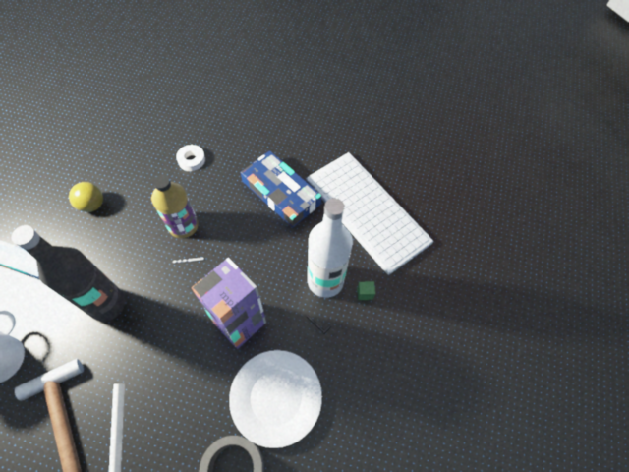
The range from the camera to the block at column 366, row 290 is 88.2 cm.
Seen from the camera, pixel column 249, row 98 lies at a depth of 116.5 cm.
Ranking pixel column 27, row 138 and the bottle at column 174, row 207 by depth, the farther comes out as pixel column 27, row 138.
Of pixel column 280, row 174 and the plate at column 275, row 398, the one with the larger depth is pixel column 280, row 174.
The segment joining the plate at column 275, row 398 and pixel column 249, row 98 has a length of 76.4 cm.
